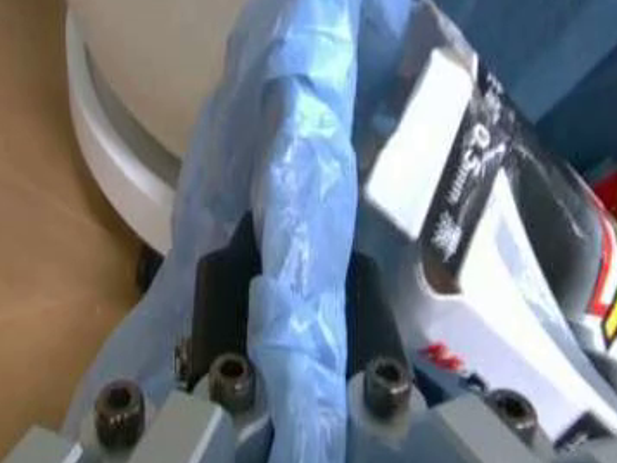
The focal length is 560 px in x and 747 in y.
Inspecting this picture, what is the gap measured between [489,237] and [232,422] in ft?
0.205

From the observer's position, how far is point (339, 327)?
94 mm

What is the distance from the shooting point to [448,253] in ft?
0.385

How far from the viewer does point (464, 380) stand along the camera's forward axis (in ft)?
0.421

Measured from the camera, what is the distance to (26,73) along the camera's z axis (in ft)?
1.853

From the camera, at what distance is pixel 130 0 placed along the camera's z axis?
0.311 metres

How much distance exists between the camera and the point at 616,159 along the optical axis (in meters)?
0.226

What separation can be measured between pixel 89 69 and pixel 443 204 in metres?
0.392

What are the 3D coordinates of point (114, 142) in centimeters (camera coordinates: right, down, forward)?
(-15.0, -5.2, 41.7)

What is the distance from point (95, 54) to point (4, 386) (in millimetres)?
215

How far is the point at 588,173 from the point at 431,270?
0.141 meters

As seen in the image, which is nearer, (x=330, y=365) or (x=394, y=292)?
(x=330, y=365)

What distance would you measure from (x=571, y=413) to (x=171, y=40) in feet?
0.828

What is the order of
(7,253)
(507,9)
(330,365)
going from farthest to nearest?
(7,253), (507,9), (330,365)

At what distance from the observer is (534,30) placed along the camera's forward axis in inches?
7.83

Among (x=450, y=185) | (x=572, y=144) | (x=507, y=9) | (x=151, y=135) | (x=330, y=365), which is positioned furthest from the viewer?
(x=151, y=135)

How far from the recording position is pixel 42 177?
514mm

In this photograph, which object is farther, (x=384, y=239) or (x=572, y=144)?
(x=572, y=144)

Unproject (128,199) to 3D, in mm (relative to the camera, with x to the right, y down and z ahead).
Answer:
(-143, -19, 428)

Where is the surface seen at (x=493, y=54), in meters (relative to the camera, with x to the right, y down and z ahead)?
(0.062, -0.046, 0.204)

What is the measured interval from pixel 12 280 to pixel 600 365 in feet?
1.510

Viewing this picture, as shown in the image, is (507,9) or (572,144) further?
(572,144)

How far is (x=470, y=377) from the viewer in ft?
0.418
